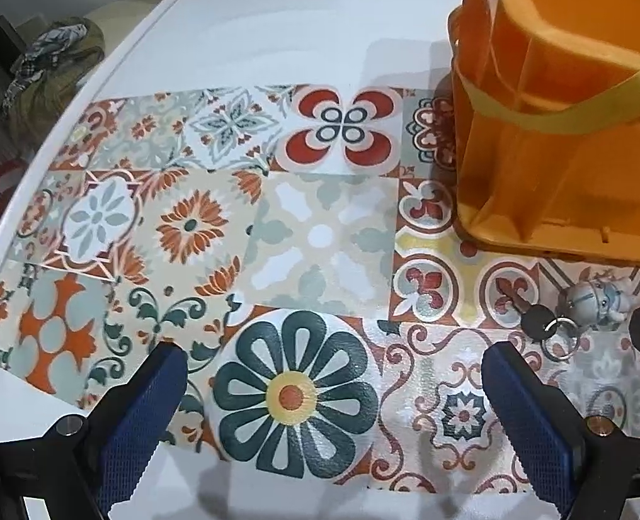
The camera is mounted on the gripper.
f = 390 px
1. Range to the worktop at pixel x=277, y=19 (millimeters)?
Approximately 381 mm.
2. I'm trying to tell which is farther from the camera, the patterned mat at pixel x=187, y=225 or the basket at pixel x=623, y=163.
The patterned mat.
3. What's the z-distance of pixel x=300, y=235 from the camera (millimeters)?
Approximately 245 mm.
